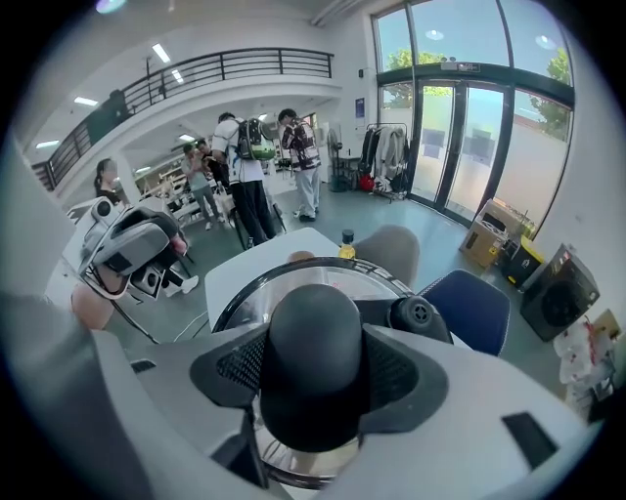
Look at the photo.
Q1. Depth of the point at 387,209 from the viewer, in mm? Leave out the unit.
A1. 3067

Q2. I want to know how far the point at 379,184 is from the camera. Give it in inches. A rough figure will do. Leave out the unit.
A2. 140

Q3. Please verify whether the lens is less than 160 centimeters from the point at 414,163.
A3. No.

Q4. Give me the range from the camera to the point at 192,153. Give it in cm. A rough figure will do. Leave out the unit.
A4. 215

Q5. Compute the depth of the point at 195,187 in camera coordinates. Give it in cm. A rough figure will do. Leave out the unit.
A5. 253

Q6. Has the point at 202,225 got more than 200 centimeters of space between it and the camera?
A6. Yes.

